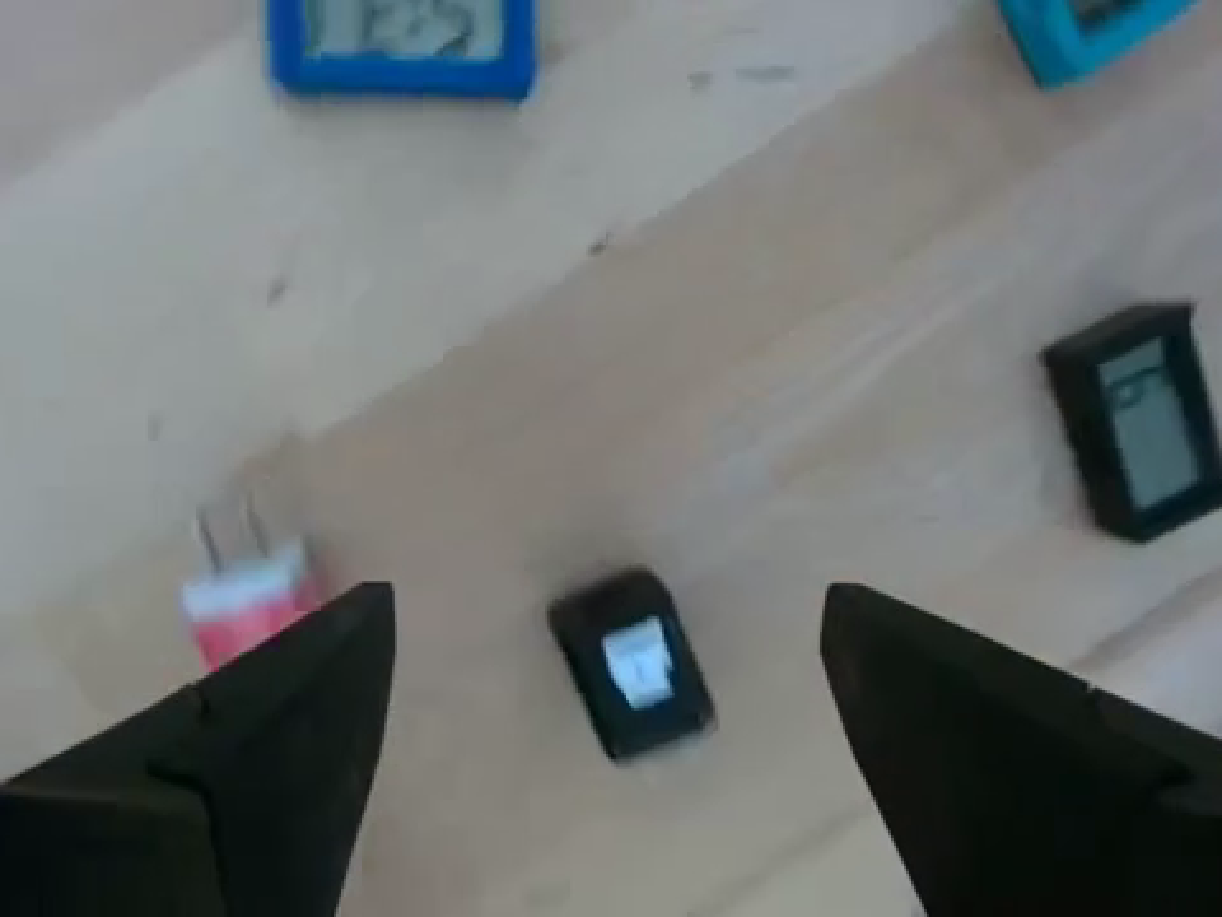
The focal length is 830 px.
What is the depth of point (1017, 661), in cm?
8.2
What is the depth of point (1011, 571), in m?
0.244
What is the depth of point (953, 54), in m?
0.214
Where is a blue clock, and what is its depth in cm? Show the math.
Location: (352, 47)
Edge pixels: (271, 49), (533, 49)
Span in pixels = 533 − 271 = 262 px
Physical span ≈ 5.9 cm
Depth = focal length × physical span / span in pixels = 830 × 5.9 / 262 = 18.7 cm
